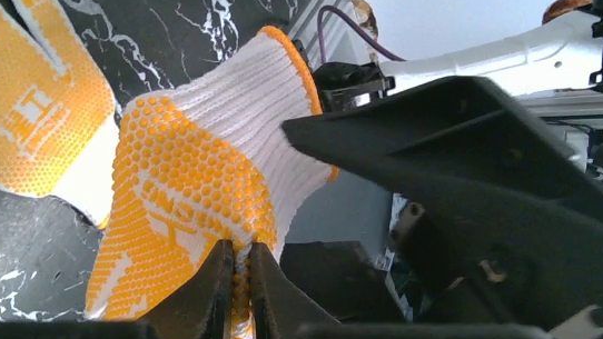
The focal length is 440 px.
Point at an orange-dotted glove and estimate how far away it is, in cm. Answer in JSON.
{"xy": [209, 171], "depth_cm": 14.9}
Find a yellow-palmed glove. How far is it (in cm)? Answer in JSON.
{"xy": [13, 102], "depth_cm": 29.8}
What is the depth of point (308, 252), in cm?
22.0
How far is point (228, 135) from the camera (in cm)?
15.5
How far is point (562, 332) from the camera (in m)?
0.150
